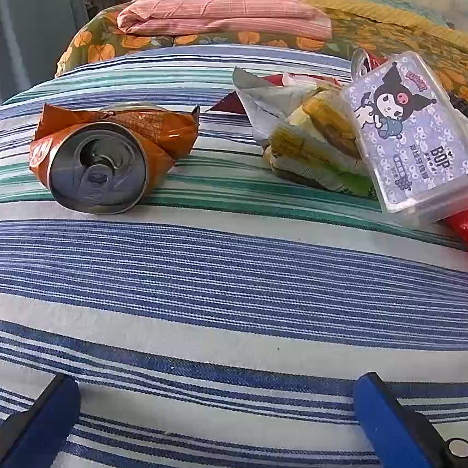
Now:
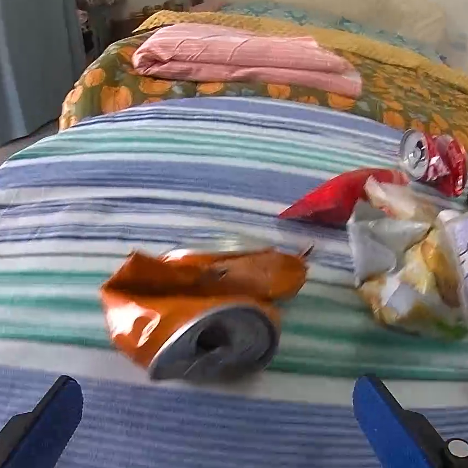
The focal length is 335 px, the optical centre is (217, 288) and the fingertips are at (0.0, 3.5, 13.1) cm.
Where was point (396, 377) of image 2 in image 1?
[289, 216]
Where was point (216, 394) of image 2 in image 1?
[112, 220]
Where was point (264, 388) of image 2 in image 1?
[151, 216]
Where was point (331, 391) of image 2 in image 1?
[213, 219]
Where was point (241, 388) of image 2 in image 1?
[133, 216]
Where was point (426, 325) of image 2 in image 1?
[319, 171]
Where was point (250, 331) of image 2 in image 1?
[123, 152]
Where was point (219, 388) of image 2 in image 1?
[115, 216]
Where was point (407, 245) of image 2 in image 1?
[296, 105]
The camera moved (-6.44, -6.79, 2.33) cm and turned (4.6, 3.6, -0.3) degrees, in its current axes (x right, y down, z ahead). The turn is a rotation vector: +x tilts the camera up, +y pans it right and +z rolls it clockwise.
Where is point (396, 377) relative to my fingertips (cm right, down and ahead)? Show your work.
Same point in image 1: (289, 216)
Lens distortion: too large to triangulate
Depth by eye ≈ 14.7 cm
Right of the camera ≈ 9.0 cm
Down from the camera ≈ 4.4 cm
Offset = (right, down, depth) - fingertips = (9.0, 4.4, 14.7) - (0.0, 3.5, 13.1) = (9.0, 0.9, 1.6) cm
If I closed now, would that point be between the fingertips? no
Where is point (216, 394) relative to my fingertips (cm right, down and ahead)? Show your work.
Same point in image 1: (112, 220)
Lens distortion: small
Corrected for the turn = (112, 220) rotated by (-4.6, -3.6, 0.3) degrees = (90, 246)
Parallax in y = 246 - 394 = -148 px
Pixels from centre = 246 - 288 = -42 px
Depth = (focal length × move down - pixels from centre × move ahead) / parallax = (335 × (-6.79) - (-42) × 2.33) / (-148) = (-2274.65 - (-97.86)) / (-148) = -2176.79 / (-148) = 14.7 cm
Right of the camera ≈ 0.0 cm
Down from the camera ≈ 4.8 cm
Offset = (right, down, depth) - fingertips = (0.0, 4.8, 14.7) - (0.0, 3.5, 13.1) = (0.0, 1.3, 1.6) cm
If I closed now, would that point be between the fingertips? maybe
